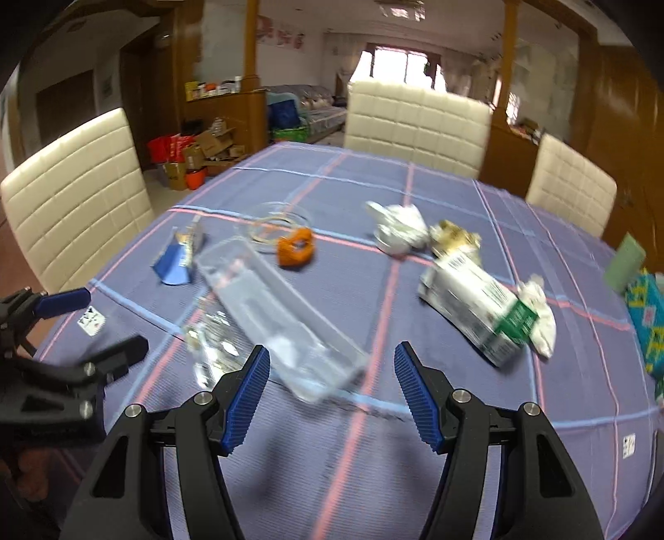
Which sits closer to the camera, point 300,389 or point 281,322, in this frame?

Point 300,389.

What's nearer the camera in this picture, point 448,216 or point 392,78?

Point 448,216.

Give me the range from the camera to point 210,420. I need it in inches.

Around 2.6 in.

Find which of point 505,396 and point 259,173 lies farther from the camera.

Point 259,173.

